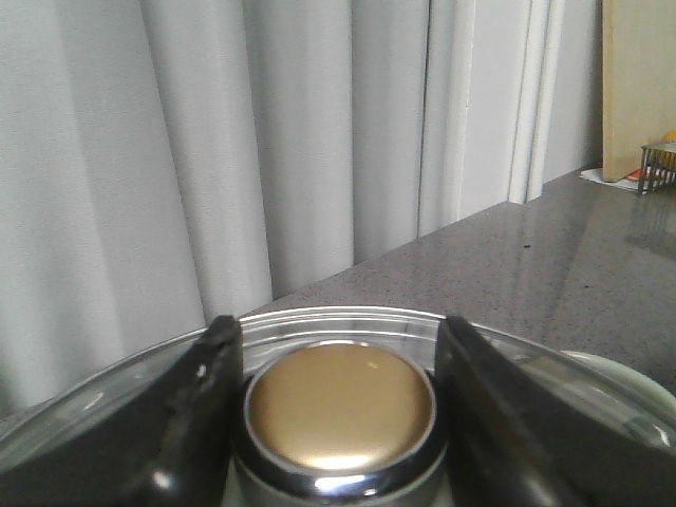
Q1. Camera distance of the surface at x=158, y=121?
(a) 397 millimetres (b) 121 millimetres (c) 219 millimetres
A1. (a)

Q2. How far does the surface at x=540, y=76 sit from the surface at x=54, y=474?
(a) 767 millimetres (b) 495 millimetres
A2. (a)

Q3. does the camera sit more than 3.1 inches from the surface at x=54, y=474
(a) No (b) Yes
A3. (a)

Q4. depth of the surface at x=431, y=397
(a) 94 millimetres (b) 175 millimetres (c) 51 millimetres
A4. (a)

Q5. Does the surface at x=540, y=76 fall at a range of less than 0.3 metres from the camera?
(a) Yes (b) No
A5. (b)

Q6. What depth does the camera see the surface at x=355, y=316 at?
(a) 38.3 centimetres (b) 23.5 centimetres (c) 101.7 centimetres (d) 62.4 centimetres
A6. (b)

